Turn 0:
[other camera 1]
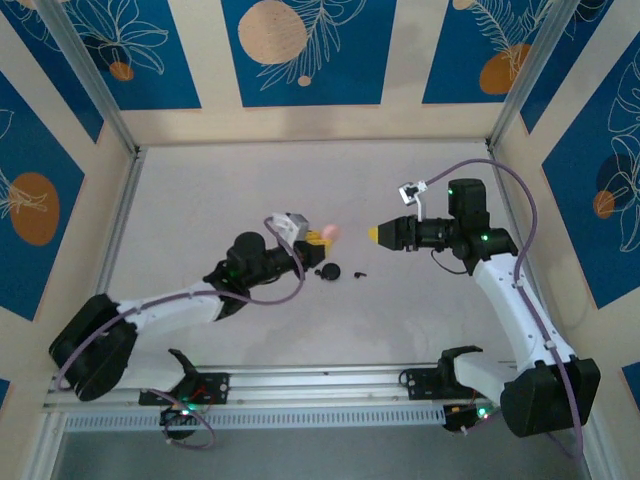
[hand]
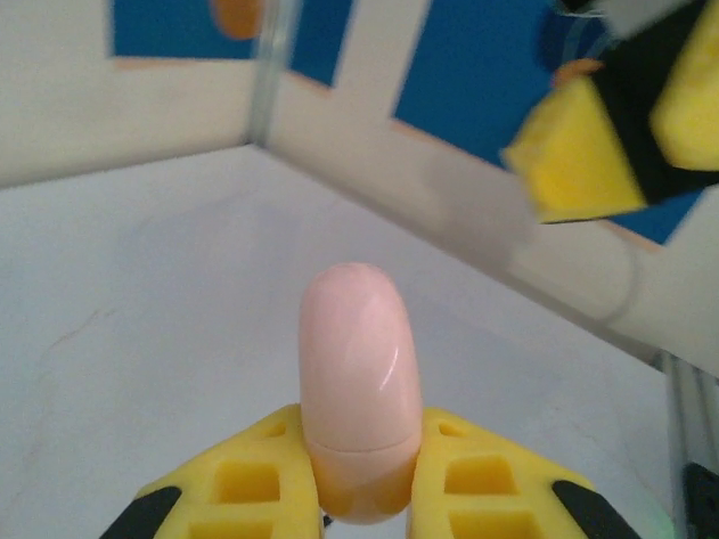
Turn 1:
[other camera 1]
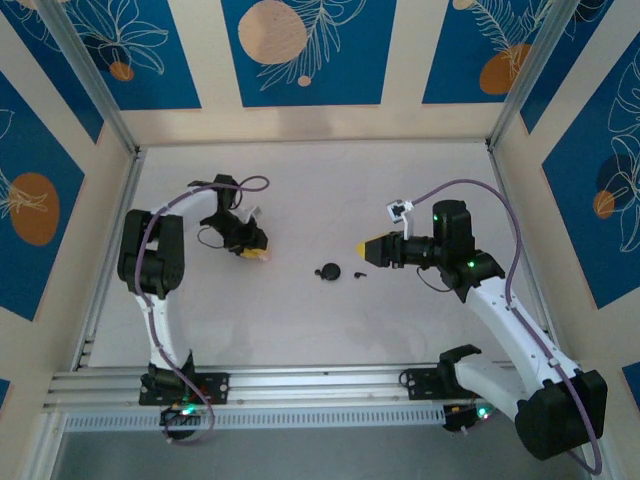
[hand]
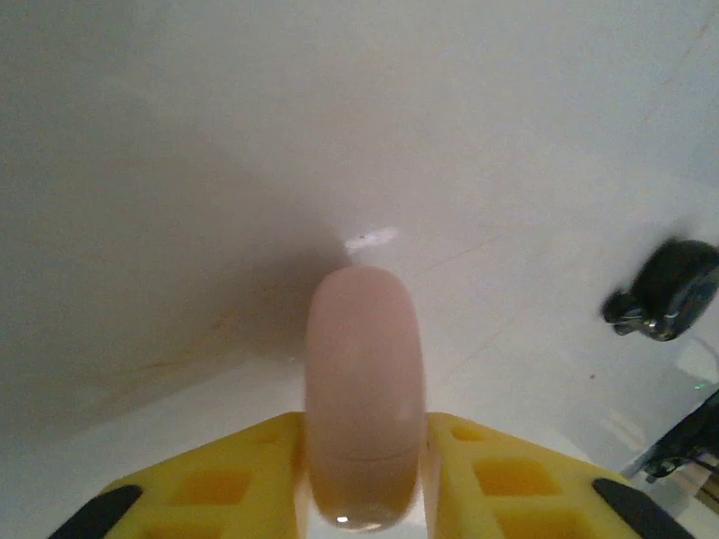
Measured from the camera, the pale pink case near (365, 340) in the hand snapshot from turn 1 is 71 mm away.
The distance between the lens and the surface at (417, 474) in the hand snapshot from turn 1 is 75 mm.
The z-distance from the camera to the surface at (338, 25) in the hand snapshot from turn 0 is 684 mm.
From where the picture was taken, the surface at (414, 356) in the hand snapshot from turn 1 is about 75 mm away.
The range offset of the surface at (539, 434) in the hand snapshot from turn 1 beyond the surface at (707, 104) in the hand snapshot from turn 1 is 69 mm.
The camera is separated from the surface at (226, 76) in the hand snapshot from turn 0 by 701 mm.
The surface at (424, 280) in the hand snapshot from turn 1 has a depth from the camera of 121 mm.
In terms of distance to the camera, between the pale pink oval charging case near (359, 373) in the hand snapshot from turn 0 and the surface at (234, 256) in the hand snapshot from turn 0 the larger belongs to the surface at (234, 256) in the hand snapshot from turn 0.
